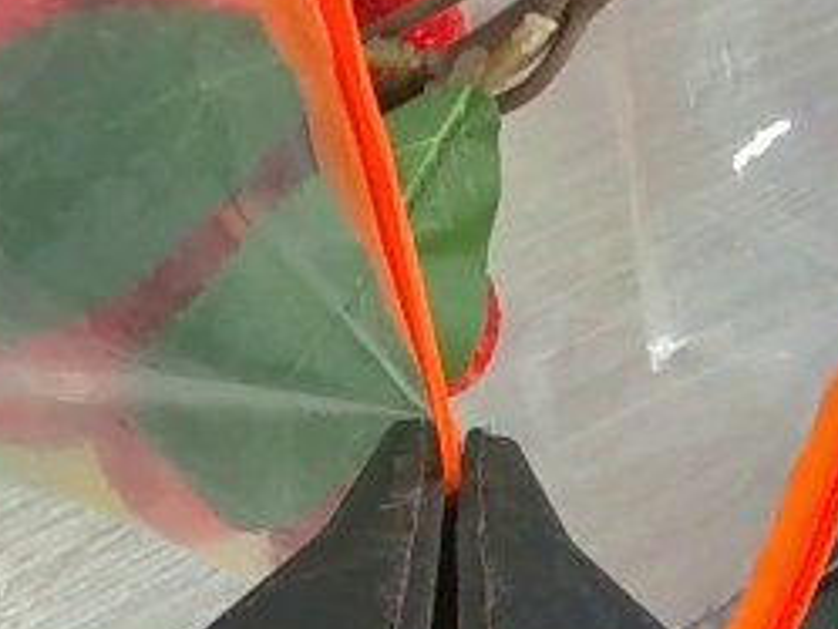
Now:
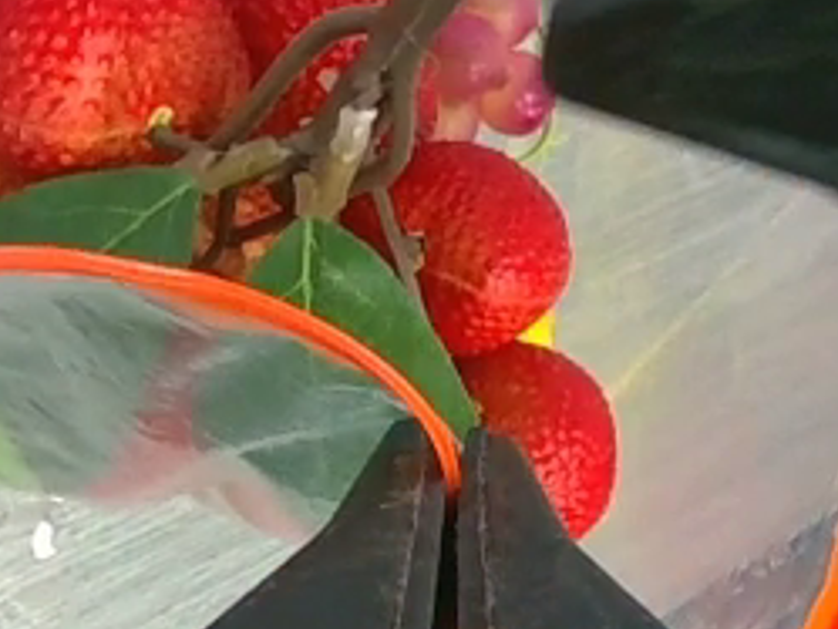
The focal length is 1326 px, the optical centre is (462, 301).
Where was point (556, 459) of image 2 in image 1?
hidden
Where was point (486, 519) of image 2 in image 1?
on the gripper
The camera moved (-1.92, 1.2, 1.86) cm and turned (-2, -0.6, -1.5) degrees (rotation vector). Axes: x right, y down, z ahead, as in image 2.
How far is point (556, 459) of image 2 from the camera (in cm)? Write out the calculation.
In image 1: hidden, so can't triangulate
Depth ~ 21.8 cm
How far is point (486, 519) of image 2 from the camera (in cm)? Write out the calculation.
In image 1: it moves with the camera, so can't triangulate
Depth ~ 11.2 cm
